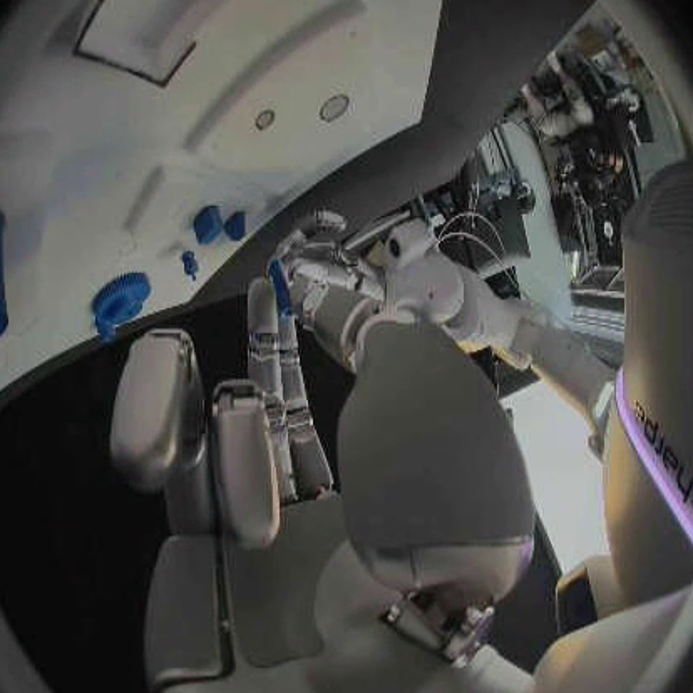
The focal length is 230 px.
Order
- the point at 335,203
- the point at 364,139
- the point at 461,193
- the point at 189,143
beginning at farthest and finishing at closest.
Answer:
the point at 461,193 > the point at 335,203 > the point at 364,139 > the point at 189,143

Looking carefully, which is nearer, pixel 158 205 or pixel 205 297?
pixel 158 205

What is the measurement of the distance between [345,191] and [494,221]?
133.8cm

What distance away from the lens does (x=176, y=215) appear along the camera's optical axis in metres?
0.126

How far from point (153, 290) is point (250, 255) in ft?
0.519

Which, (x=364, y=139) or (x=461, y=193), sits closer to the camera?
(x=364, y=139)

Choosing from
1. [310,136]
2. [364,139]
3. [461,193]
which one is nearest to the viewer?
[310,136]

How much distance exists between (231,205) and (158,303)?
0.577 ft

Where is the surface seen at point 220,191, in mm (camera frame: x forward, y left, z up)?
(138, 93, 95)

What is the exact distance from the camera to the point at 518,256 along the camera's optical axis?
1128 mm

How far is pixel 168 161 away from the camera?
0.281 feet

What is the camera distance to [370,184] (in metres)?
0.323

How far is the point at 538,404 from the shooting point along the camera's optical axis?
198.3 cm

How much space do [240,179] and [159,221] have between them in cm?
6.5

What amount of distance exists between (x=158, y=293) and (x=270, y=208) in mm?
160

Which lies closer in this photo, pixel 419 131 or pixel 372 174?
pixel 419 131

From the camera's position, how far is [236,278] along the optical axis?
387 mm

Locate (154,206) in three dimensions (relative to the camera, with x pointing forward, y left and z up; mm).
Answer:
(103, 123, 76)

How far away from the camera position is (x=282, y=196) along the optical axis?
8.43 inches

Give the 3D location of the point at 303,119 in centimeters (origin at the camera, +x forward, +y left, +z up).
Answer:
(12.0, 2.7, 12.1)

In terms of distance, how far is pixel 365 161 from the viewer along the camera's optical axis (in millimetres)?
241

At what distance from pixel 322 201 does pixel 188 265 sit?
0.194 m

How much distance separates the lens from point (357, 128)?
160mm
